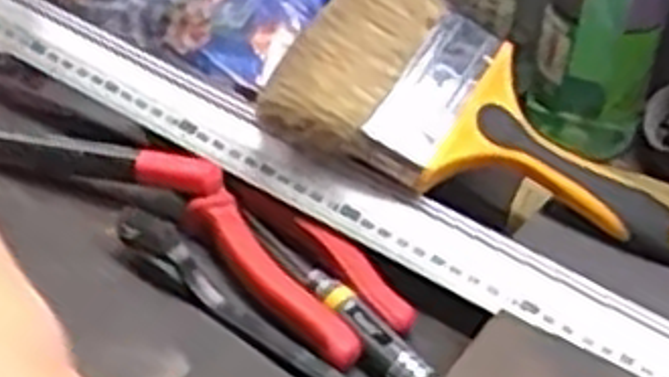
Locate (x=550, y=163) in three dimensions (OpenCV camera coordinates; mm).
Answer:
(107, -13, 607)

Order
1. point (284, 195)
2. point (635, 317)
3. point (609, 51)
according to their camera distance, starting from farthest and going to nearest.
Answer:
point (609, 51), point (284, 195), point (635, 317)

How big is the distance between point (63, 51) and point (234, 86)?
0.091 metres

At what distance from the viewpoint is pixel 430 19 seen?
0.624 m

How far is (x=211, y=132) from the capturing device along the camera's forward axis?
0.631m

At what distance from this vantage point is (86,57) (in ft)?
2.171

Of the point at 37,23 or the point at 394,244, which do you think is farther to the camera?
the point at 37,23

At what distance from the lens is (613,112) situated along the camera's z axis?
2.310 ft

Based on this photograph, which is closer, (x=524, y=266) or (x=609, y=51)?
(x=524, y=266)

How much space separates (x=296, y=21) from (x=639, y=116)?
205 mm

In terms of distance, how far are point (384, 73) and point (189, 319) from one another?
152 millimetres

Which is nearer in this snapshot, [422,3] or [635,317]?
[635,317]

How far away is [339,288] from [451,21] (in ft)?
0.502

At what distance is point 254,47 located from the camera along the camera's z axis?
2.278ft

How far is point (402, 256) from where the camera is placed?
0.587 meters

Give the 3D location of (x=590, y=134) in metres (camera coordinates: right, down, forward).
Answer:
(0.147, -0.031, 0.704)

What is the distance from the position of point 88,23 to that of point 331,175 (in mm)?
175

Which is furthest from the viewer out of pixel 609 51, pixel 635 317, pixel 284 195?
pixel 609 51

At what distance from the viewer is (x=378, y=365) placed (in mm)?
553

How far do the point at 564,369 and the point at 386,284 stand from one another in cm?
9.6

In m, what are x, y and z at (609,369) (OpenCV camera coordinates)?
(0.123, 0.081, 0.543)

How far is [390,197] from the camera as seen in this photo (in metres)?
0.598

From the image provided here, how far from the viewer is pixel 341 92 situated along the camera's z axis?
0.597 m
